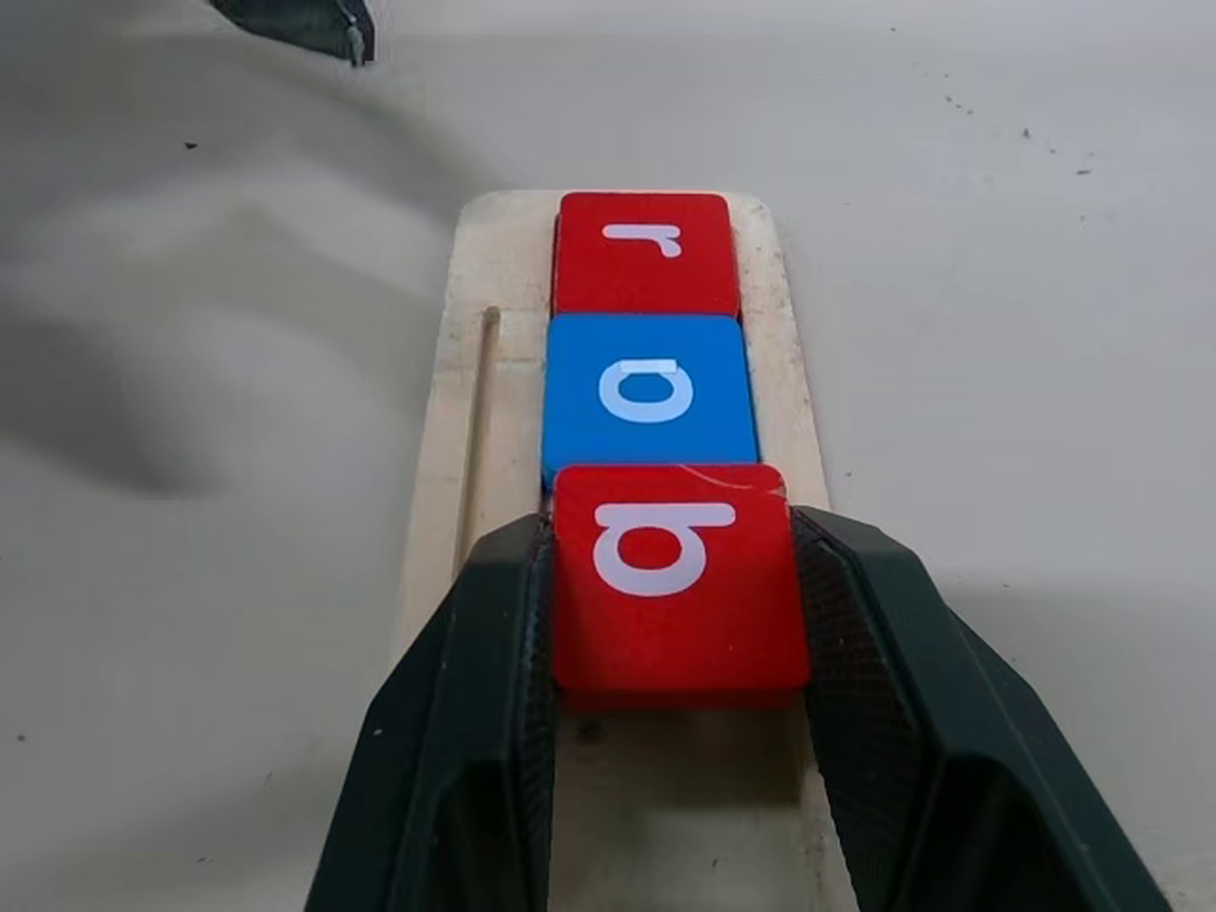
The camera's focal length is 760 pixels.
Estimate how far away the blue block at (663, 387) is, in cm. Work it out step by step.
Physical size ≈ 3.1 cm
Edge pixels: (546, 401), (746, 378)
Apparent size = √((746 − 546)² + (401 − 378)²) = 201 px
Distance = focal length × physical size / apparent size = 760 × 3.1 / 201 = 11.7 cm
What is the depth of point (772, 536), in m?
0.092
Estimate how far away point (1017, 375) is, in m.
0.129
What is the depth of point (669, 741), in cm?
9.4
